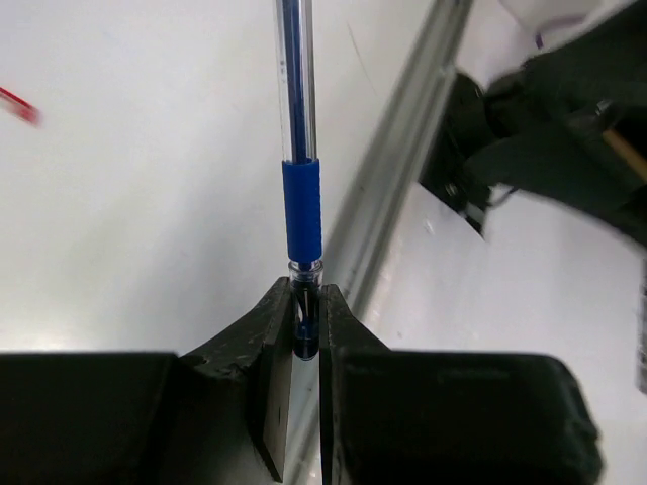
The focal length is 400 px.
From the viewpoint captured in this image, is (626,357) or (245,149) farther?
(626,357)

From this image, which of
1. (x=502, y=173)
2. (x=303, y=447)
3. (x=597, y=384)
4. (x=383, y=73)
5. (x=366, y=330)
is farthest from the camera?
(x=597, y=384)

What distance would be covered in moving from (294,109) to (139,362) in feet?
0.285

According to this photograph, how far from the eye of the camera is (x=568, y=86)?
163 millimetres

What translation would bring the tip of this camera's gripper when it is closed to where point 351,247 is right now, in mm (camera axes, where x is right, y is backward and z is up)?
(35, -261, 16)

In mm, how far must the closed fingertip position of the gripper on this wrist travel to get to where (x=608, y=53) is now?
147

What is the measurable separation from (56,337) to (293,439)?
0.201 m

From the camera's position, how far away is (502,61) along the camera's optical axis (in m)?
0.601

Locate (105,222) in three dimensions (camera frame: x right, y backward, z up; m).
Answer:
(-0.164, -0.296, 0.018)

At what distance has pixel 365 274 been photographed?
1.350 ft

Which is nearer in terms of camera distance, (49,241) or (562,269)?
(49,241)

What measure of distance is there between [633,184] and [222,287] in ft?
0.916

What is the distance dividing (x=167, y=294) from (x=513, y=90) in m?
0.378

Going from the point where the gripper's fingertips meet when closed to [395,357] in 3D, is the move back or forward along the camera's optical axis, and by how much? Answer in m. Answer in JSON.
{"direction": "back", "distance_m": 0.115}

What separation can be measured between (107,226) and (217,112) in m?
0.141

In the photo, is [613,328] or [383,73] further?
[613,328]

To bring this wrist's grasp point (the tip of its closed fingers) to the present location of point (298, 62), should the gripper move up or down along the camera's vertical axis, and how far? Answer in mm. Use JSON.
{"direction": "up", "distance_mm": 64}

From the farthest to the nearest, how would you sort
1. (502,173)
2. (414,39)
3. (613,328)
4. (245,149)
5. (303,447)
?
(613,328) > (414,39) > (245,149) > (303,447) > (502,173)

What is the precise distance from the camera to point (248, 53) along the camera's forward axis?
38.7cm

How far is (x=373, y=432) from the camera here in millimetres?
30

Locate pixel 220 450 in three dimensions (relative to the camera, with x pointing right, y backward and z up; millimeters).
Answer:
(-16, -60, -31)

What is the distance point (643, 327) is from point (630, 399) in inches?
5.25

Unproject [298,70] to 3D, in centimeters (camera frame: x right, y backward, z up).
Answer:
(-0.6, -10.3, 4.6)

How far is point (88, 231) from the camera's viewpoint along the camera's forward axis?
0.289 metres

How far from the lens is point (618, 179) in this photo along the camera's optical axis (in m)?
0.192

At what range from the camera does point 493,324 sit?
481mm

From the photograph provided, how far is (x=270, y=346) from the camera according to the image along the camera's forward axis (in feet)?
0.293
